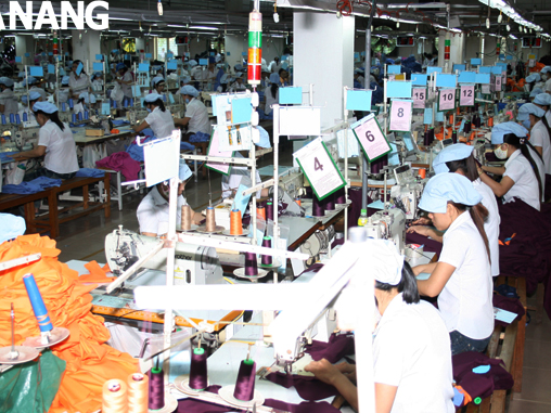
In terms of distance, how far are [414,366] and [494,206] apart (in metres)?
2.56

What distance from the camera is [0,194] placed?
7.02 m

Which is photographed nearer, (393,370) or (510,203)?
(393,370)

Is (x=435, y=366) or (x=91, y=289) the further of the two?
(x=91, y=289)

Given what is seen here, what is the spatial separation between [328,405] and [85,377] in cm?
105

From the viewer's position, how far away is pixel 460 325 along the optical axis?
3.37m

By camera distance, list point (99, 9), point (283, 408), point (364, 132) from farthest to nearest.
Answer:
1. point (99, 9)
2. point (364, 132)
3. point (283, 408)

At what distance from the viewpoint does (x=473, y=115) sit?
9.79 metres

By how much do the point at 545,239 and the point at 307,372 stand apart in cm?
333

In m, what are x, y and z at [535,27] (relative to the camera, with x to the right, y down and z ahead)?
(5.71, -3.93, 13.25)

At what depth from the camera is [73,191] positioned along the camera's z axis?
31.9 feet

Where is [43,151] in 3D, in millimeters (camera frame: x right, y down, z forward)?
(-2978, -712, 7941)

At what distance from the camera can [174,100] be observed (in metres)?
15.4

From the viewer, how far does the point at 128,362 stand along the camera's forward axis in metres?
2.87

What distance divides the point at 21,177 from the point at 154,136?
8.25 feet

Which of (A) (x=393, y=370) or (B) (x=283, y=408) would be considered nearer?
(A) (x=393, y=370)

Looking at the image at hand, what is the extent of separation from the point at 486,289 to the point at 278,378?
53.2 inches

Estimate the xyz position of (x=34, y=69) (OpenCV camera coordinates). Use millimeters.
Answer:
(-4068, -2305, 10420)

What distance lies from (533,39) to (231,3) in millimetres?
10798

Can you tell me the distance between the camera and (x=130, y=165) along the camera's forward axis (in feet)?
28.6

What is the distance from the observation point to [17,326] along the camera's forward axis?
2.54m

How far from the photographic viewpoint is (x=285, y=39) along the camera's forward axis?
28.2 meters

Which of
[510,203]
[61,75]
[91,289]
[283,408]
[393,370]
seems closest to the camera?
[393,370]
